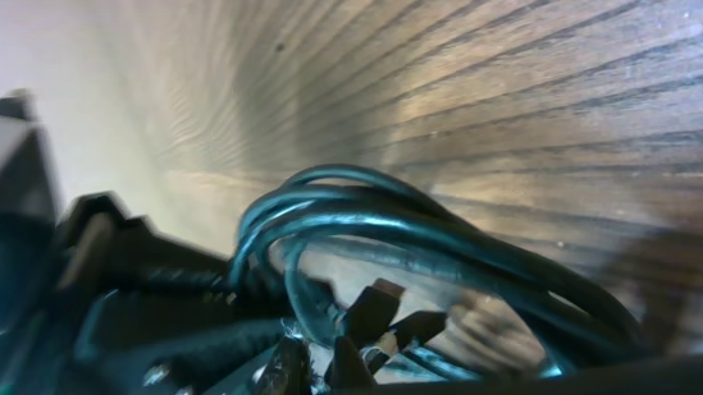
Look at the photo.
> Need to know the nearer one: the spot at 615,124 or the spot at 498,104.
the spot at 615,124
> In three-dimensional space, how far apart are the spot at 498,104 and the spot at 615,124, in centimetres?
2.7 cm
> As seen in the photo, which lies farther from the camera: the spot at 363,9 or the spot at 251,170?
the spot at 251,170
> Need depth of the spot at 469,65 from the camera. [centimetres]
10.9 cm
